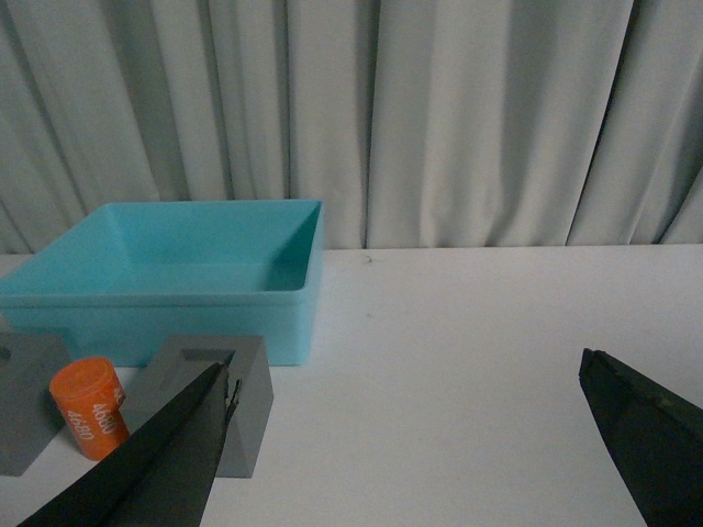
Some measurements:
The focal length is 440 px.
If the end effector should aim straight at the orange cylinder, what in-plane move is needed? Give it in meters. Format: JSON Use signs: + is right and up.
=> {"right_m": -0.216, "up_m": -0.198}
How far should the hand move laterally to line up with the rectangular-recess cube? Give it in meters. Format: JSON Use signs: + is right.
=> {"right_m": -0.092}
how far in front of the tool tip is the orange cylinder, along the approach
Give it in meters. Format: JSON
=> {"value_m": 0.167}
Please estimate how far the rectangular-recess cube lies ahead of the gripper tips along its pointing axis. Give it in meters. Format: JSON
=> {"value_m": 0.182}
For the rectangular-recess cube, give the up-or-down offset from the gripper's boresight in the wrist image. Give it in meters. Format: JSON Positive means up.
=> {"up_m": -0.207}
